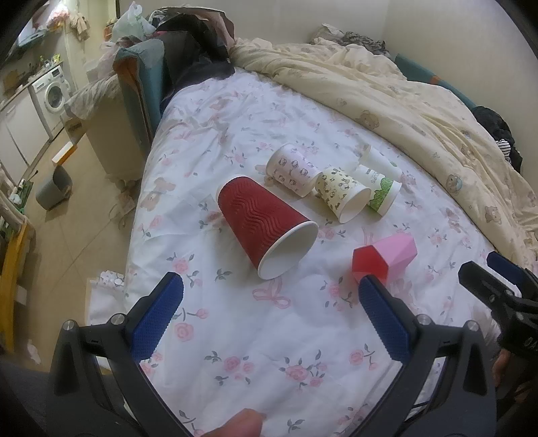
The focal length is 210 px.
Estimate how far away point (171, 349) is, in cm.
16.3
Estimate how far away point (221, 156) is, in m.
0.349
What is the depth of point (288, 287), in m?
0.247
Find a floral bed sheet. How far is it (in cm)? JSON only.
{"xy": [256, 336], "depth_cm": 20.2}
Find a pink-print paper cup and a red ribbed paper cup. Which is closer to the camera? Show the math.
Pink-print paper cup: pixel (293, 170), depth: about 30.2 cm
Red ribbed paper cup: pixel (262, 222), depth: about 21.3 cm
Compare the depths: 21.3 < 30.2
Closer: red ribbed paper cup
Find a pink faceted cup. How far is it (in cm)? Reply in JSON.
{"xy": [387, 257], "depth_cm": 21.4}
